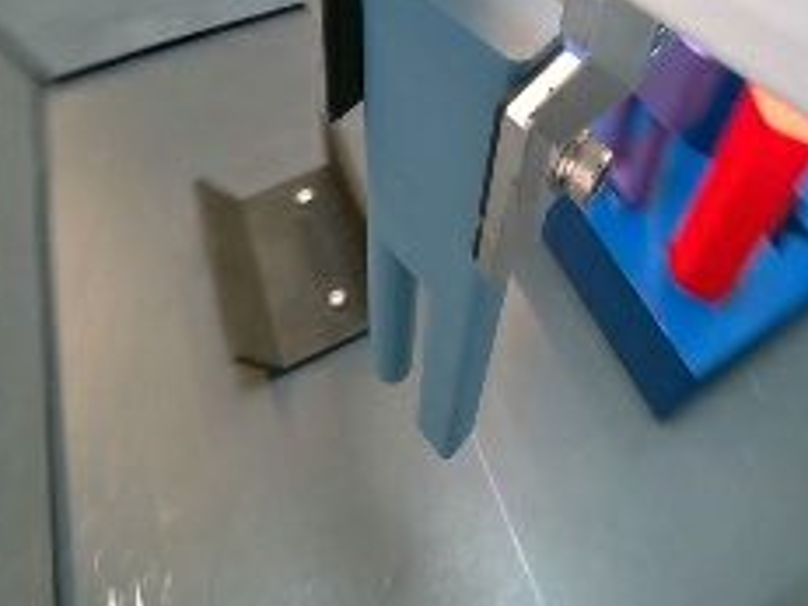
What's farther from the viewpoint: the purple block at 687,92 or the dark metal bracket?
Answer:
The dark metal bracket is more distant.
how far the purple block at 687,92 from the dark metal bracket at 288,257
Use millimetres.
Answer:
About 266 millimetres, straight-line.
